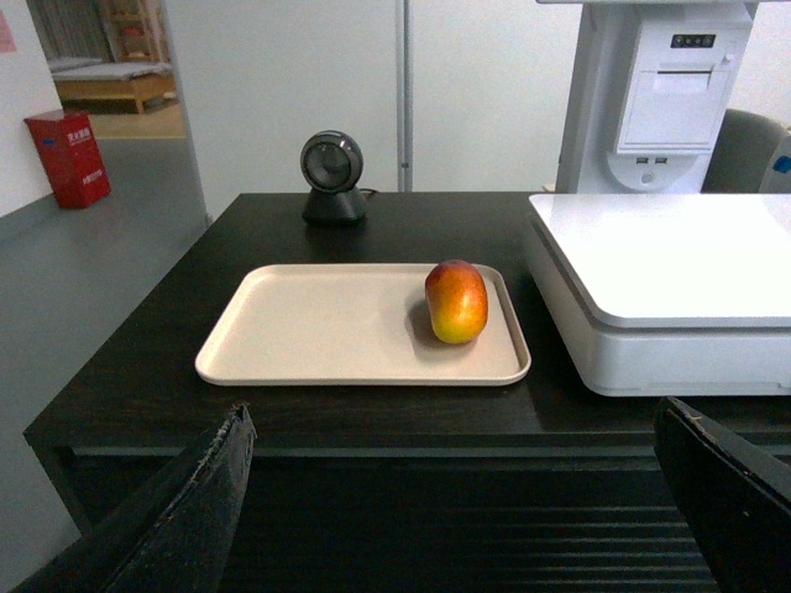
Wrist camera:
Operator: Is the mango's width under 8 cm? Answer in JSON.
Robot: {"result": true}
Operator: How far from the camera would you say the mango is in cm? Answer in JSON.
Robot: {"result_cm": 46.7}
